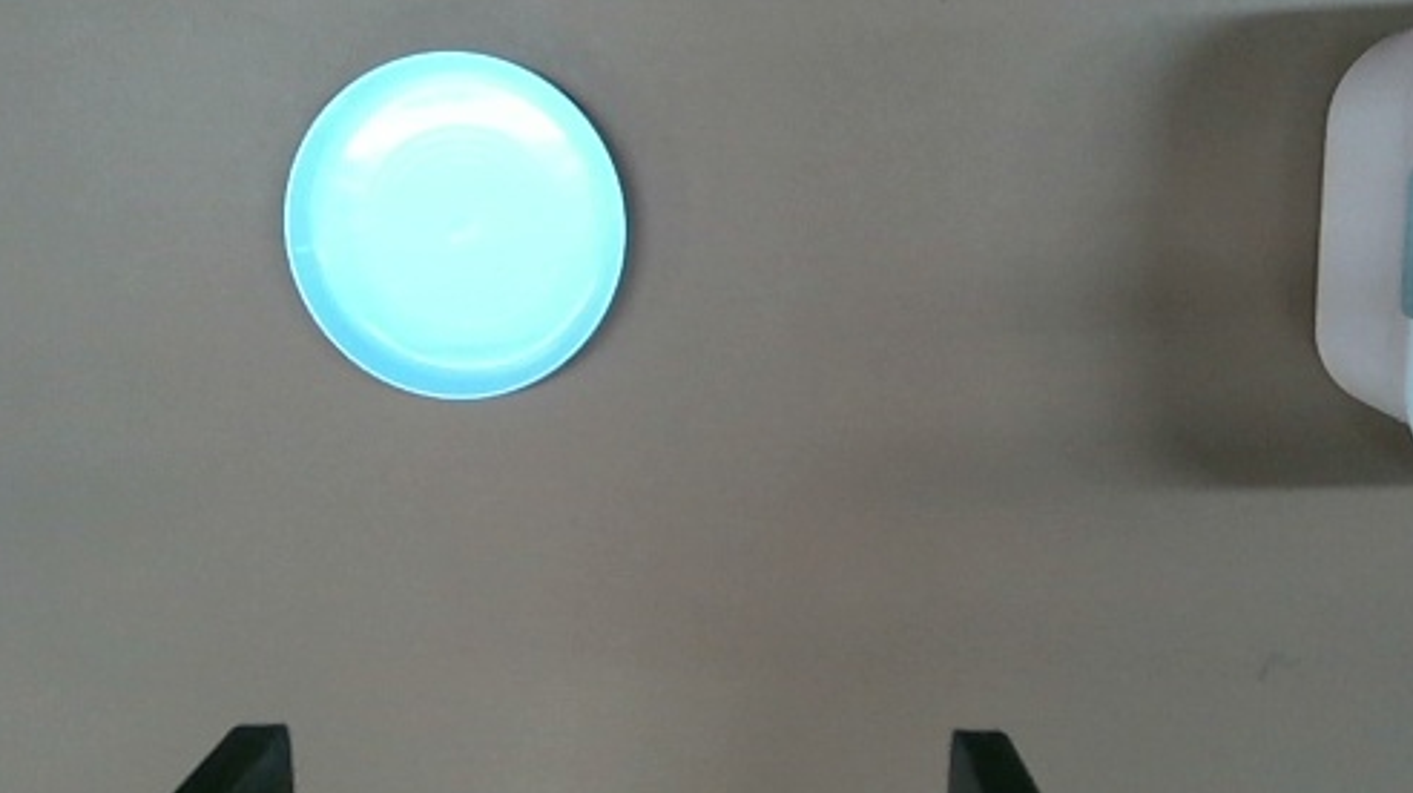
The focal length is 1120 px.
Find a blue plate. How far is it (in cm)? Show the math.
Position in the image: (455, 193)
Edge pixels: (455, 53), (455, 397)
Size in the image = 397 − 53 = 344 px
True size ≈ 18.3 cm
Depth = focal length × true size ÷ size in the image = 1120 × 18.3 ÷ 344 = 59.6 cm
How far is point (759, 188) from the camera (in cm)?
60.0
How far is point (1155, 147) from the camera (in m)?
0.59
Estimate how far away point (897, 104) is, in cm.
58.8
